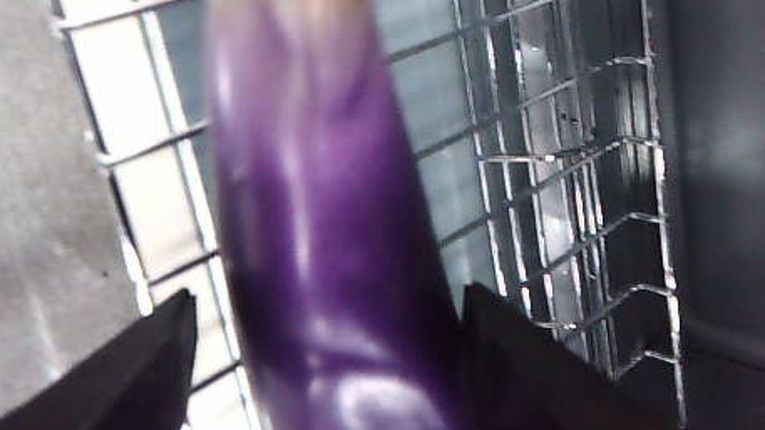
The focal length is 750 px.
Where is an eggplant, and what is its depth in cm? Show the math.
Position in the image: (332, 233)
Opposite edges: (217, 188), (410, 146)
Apparent size = √((410 − 217)² + (188 − 146)²) = 198 px
True size ≈ 3.2 cm
Distance from the camera = focal length × true size / apparent size = 750 × 3.2 / 198 = 12.1 cm
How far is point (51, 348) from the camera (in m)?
0.199
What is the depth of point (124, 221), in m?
0.208
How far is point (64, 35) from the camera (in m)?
0.193
